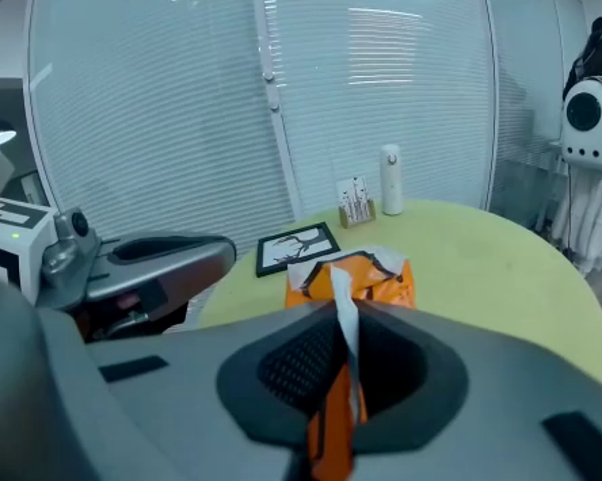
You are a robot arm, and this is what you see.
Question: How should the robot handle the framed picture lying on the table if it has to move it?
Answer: Grip it gently by the edge of its frame and keep it level, so the front isn't scratched or pressed.

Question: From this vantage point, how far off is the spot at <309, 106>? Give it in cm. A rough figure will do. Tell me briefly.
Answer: The spot at <309, 106> sits 58 cm from the camera.

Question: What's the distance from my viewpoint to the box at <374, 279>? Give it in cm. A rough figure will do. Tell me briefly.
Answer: In this image, the depth of the box at <374, 279> is roughly 11 cm.

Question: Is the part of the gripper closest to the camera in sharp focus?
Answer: No, the nearest parts of the gripper look soft and somewhat blurry.

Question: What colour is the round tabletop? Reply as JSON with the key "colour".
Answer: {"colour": "yellow-green"}

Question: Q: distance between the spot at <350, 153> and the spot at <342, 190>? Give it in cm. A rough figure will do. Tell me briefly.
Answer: distance from the spot at <350, 153> to the spot at <342, 190> is roughly 24 cm

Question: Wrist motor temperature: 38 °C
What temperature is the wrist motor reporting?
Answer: 38 °C

